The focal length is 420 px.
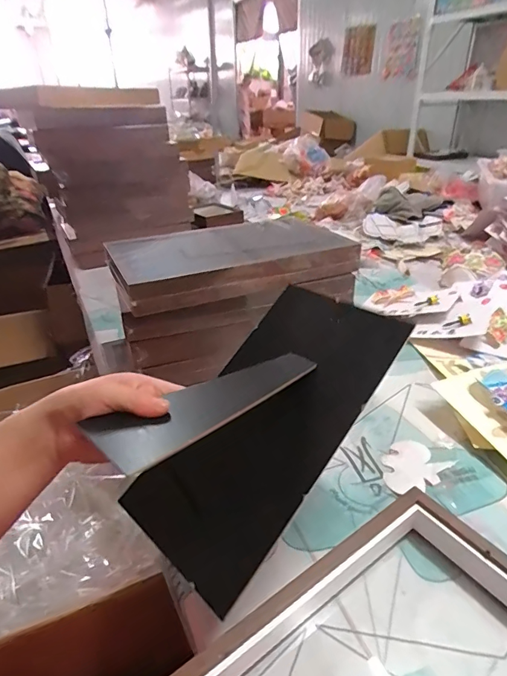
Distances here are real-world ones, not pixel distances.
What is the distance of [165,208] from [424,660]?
1.289 metres

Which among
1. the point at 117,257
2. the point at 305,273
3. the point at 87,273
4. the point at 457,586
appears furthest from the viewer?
the point at 87,273

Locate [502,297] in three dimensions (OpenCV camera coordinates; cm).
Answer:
(48.0, -7.8, 81.3)

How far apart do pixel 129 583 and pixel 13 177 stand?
6.683 ft

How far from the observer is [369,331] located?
0.444 m

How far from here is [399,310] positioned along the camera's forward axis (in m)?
0.888

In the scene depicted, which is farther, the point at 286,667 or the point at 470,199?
the point at 470,199

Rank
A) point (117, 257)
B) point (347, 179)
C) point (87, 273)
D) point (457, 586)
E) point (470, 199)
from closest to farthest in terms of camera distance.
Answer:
point (457, 586), point (117, 257), point (87, 273), point (470, 199), point (347, 179)

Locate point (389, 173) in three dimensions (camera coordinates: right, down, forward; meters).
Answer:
(0.736, -0.888, 2.278)

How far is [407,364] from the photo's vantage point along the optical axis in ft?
2.422

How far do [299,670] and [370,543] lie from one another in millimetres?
122

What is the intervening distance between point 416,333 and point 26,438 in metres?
0.691

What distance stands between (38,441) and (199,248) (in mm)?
477

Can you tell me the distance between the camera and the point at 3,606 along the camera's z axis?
549 millimetres

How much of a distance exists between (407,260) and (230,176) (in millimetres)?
1316

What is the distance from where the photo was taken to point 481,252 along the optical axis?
46.23 inches

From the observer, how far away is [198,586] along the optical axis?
0.365 metres

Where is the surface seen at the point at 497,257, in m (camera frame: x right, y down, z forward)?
(0.660, -0.219, 1.140)

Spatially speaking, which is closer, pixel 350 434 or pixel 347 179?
pixel 350 434

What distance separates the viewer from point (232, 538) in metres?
0.373

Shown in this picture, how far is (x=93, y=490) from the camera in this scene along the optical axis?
64.4 cm

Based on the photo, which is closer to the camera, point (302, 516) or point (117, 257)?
point (302, 516)

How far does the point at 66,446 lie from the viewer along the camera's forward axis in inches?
13.58
